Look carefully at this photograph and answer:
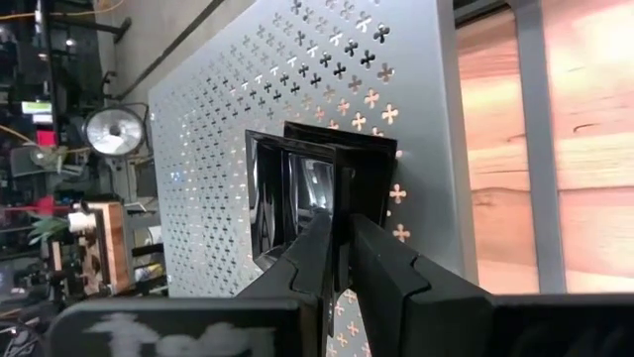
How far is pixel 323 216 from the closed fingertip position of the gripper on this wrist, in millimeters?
11

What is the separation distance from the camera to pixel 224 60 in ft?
0.717

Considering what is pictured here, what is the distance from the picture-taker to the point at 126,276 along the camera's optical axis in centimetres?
132.4

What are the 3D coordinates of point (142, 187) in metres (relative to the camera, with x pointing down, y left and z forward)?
(0.078, 1.105, 2.041)

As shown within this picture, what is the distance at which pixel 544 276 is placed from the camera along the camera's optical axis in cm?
22.2

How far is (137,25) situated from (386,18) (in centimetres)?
412.7

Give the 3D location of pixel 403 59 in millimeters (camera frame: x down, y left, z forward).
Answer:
(-44, -33, 121)

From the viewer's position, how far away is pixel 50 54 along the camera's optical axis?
322.5 centimetres

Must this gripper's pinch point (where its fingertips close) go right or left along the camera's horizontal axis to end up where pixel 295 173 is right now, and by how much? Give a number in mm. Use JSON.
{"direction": "left", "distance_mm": 18}

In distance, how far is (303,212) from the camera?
4.85 inches

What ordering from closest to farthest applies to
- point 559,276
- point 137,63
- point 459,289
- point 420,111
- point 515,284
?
1. point 459,289
2. point 420,111
3. point 559,276
4. point 515,284
5. point 137,63

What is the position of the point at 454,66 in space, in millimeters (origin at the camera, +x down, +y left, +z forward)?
(-39, -50, 115)

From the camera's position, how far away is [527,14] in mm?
216

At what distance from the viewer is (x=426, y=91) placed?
116 millimetres

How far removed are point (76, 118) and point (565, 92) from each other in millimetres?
4373

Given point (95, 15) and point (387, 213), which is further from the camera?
point (95, 15)

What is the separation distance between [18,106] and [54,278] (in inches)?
95.86

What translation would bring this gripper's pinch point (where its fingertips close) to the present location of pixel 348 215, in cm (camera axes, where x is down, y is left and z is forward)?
(-0.5, -0.1, 0.1)

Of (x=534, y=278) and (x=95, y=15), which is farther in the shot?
(x=95, y=15)

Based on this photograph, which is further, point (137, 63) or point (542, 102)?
point (137, 63)

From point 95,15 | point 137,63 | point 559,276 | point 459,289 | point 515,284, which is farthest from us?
point 95,15

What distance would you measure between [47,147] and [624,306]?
4.175 metres

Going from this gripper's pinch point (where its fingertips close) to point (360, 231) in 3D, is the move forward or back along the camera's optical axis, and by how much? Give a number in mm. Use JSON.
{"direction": "back", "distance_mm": 17}

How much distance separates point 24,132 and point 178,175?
13.067 ft

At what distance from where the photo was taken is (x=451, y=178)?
112mm

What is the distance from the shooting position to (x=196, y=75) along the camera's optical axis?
9.94 inches

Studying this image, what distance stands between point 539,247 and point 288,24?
0.222m
